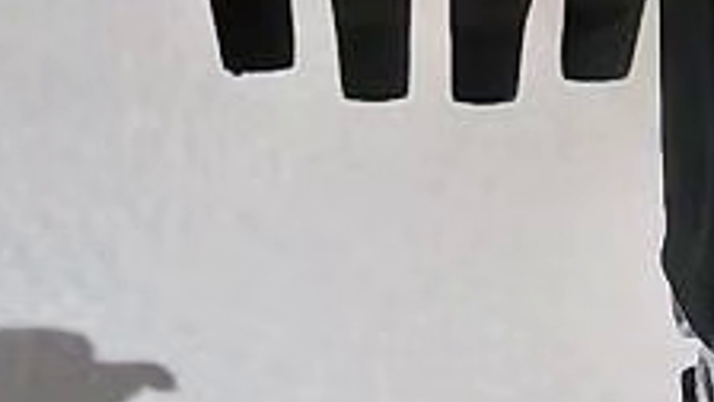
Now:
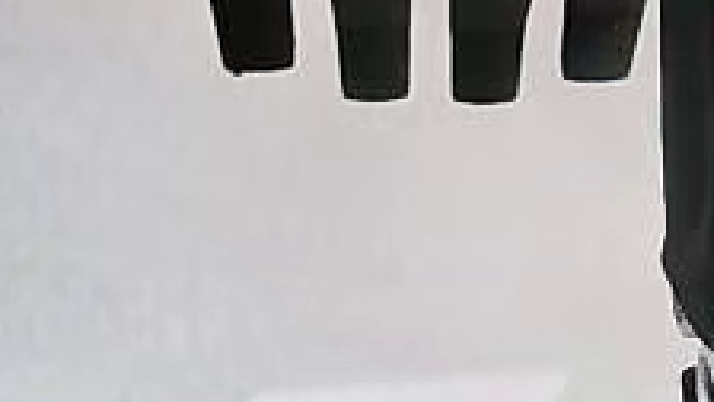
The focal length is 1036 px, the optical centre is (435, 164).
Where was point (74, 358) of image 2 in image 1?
out of view
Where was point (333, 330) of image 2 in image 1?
out of view
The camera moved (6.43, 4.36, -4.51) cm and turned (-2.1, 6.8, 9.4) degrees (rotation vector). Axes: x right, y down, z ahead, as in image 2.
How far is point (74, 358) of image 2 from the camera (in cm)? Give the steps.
Same point in image 1: out of view, so can't triangulate
Estimated depth ≈ 67.8 cm
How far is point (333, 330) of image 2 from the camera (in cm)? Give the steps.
Same point in image 1: out of view, so can't triangulate
Estimated depth ≈ 77.9 cm
